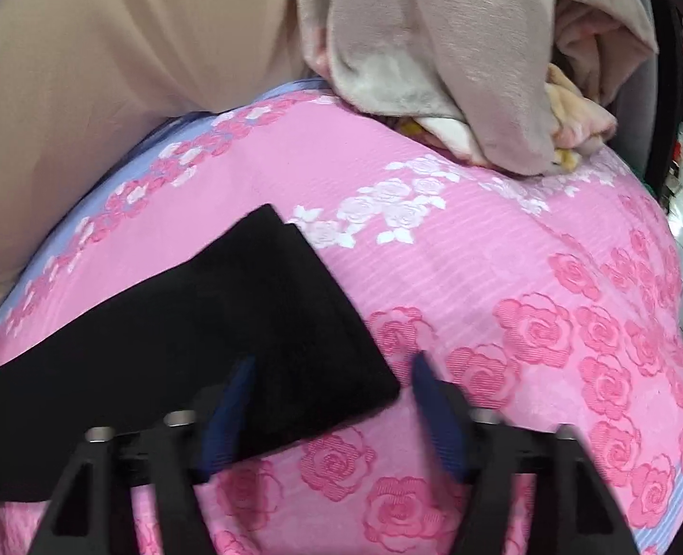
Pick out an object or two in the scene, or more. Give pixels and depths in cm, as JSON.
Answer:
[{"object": "bare bedspread", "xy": [499, 274], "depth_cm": 13.1}, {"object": "pants", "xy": [246, 327], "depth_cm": 13.8}]

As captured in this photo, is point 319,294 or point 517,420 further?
point 319,294

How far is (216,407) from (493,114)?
0.926 ft

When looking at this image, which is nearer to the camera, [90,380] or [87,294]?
[90,380]

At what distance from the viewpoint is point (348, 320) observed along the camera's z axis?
0.128m

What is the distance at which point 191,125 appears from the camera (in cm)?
38.4

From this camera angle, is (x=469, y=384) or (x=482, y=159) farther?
(x=482, y=159)

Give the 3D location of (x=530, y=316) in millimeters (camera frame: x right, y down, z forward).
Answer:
(86, 17, 114)

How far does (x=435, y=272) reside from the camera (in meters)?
0.141

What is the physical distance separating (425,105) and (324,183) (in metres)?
0.146

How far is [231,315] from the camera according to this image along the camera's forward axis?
0.144m

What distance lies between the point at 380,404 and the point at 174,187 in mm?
303

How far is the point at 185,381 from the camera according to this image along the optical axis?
12.8 centimetres

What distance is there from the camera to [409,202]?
0.578 ft

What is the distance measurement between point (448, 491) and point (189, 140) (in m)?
0.469

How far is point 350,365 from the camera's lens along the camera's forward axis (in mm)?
116

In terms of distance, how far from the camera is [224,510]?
94 millimetres

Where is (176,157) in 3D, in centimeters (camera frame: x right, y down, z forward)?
(-22.2, -16.5, 33.3)
